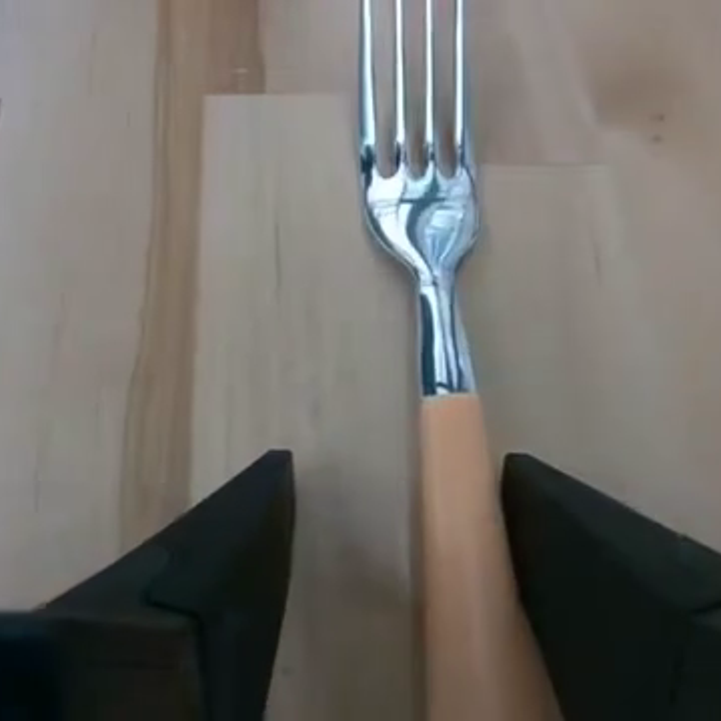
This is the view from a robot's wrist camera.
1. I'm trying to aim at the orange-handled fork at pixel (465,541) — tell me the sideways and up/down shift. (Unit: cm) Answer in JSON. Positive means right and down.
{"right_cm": 1.0, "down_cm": 0.7}
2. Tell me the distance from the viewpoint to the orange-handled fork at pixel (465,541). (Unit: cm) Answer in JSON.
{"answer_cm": 10.5}
